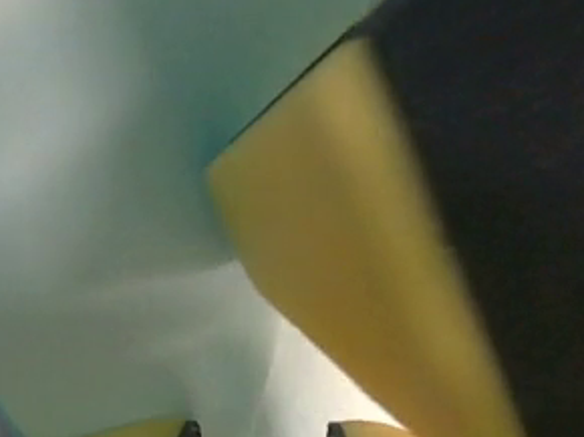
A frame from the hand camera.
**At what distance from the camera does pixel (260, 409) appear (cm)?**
Roughly 10.0 cm

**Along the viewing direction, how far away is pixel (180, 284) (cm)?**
Roughly 9.3 cm

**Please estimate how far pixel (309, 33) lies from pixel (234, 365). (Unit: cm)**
Roughly 4.2 cm

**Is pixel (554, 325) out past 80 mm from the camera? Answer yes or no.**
No

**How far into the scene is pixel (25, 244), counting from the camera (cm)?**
Roughly 8.4 cm

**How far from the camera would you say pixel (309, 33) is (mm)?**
Roughly 98 mm

